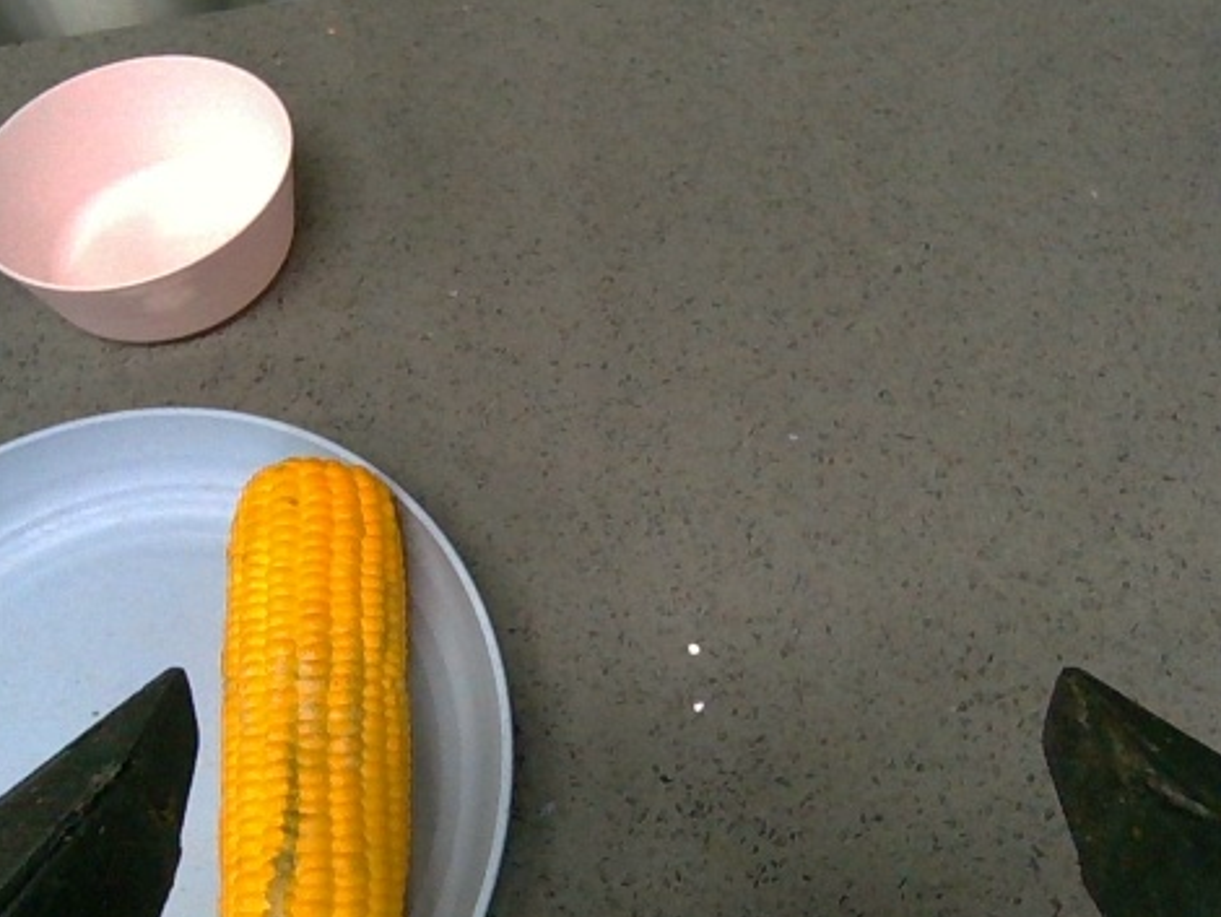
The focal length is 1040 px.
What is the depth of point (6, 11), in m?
0.507
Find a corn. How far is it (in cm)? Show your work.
Pixel: (318, 736)
Opposite edges: (222, 765), (409, 765)
Apparent size = 409 − 222 = 187 px
Physical size ≈ 4.5 cm
Distance = focal length × physical size ÷ apparent size = 1040 × 4.5 ÷ 187 = 25.0 cm
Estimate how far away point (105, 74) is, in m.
0.407
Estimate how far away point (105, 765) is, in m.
0.083
